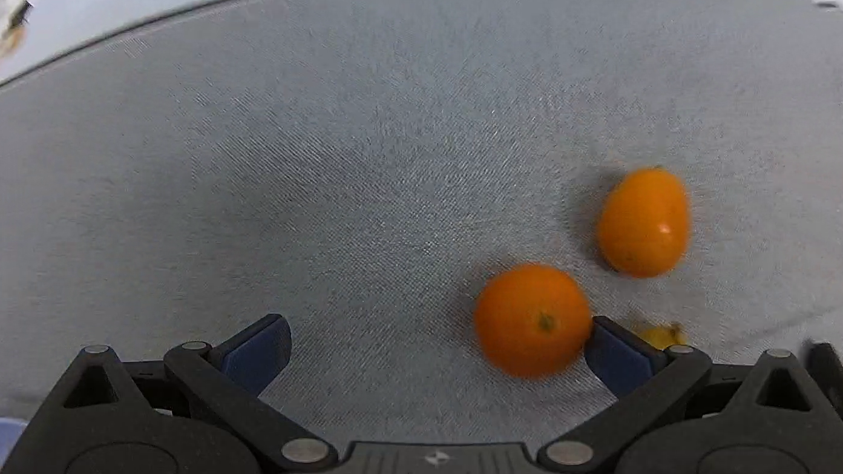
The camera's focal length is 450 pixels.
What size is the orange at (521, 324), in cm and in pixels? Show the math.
True span ≈ 3.7 cm
Edge pixels: (477, 338), (588, 304)
Apparent span = sqrt((588 - 477)^2 + (338 - 304)^2) = 116 px
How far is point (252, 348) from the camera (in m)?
0.109
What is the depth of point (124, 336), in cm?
14.8
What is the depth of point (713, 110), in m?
0.177
